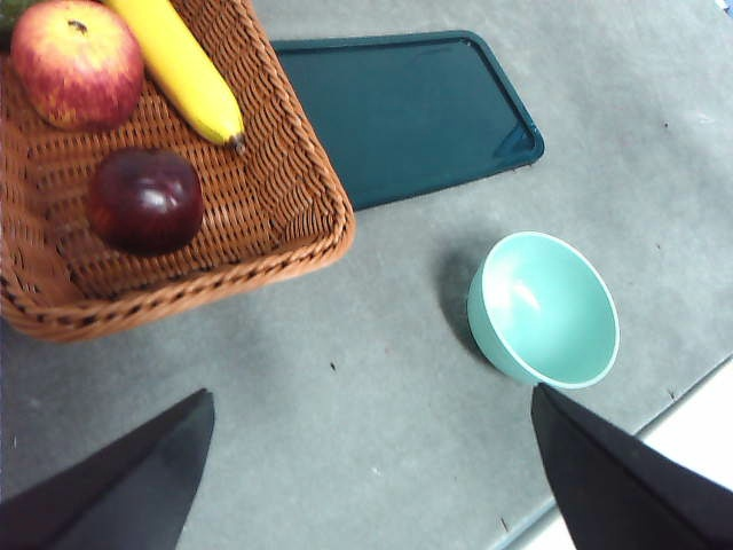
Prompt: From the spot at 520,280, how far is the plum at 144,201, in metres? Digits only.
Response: 0.302

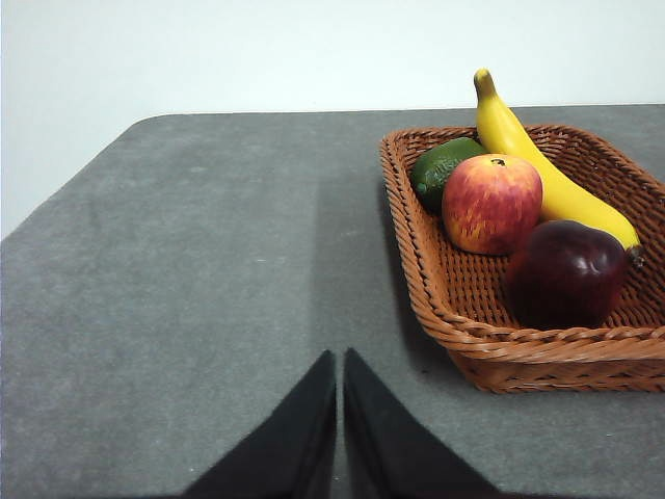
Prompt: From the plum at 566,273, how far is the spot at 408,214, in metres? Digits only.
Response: 0.100

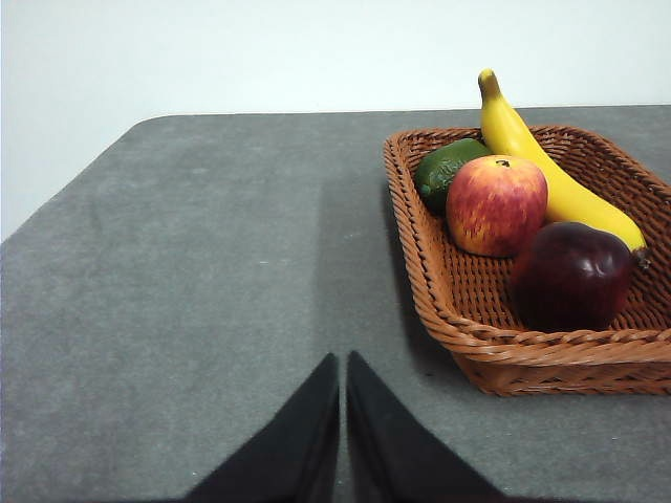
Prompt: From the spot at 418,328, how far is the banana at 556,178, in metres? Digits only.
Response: 0.170

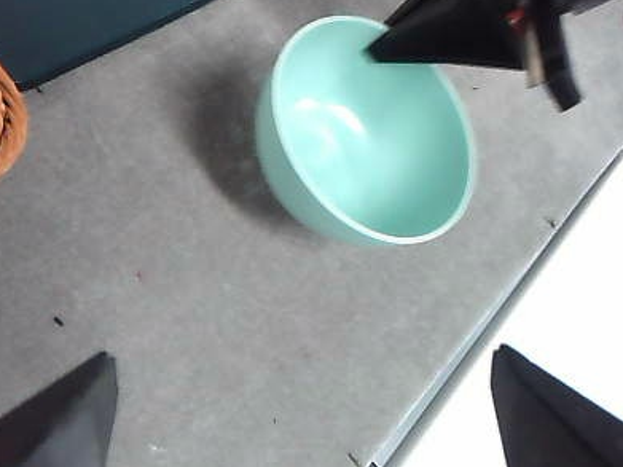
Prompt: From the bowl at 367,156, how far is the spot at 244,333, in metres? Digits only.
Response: 0.128

